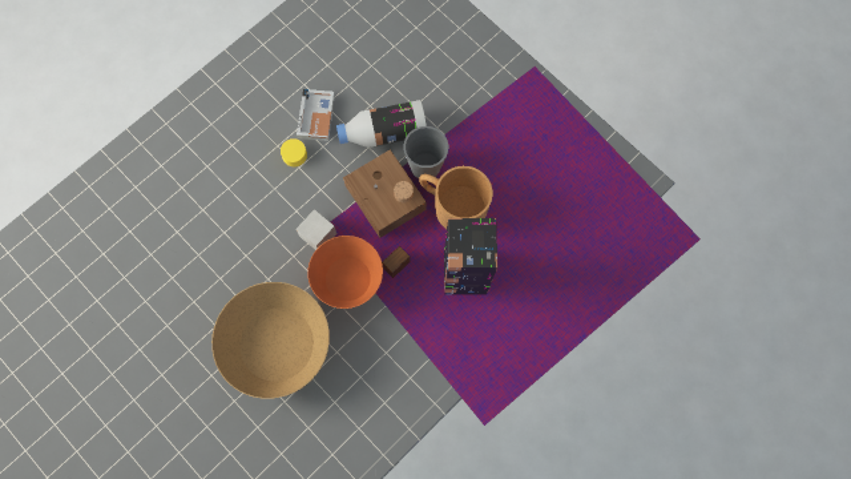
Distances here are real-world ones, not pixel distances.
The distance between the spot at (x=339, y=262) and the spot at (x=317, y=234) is 5.7 cm.
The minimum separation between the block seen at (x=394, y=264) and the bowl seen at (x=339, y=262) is 0.7 cm.
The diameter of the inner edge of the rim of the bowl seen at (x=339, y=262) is 10.7 cm.
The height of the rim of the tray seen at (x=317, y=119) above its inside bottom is 0.9 cm.
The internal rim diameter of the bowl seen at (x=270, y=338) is 16.3 cm.
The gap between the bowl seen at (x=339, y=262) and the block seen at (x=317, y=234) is 1.1 cm.
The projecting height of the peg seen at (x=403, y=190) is 1.7 cm.
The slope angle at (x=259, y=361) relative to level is 0 deg.
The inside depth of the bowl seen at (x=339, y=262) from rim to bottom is 4.5 cm.
